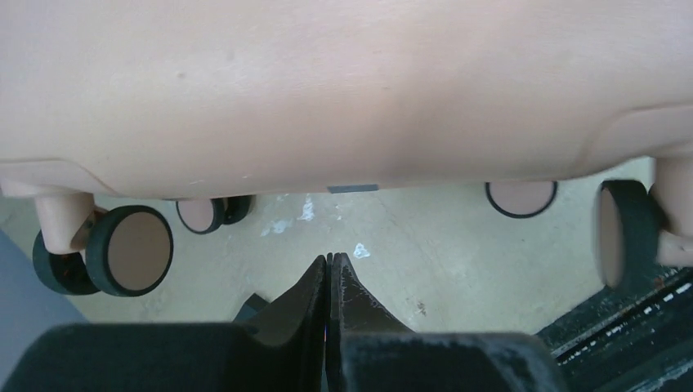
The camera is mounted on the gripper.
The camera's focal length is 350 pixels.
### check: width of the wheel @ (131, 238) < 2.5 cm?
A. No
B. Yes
A. No

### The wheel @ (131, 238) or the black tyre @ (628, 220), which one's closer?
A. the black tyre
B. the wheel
A. the black tyre

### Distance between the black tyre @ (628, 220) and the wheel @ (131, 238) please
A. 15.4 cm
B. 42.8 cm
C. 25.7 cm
C. 25.7 cm

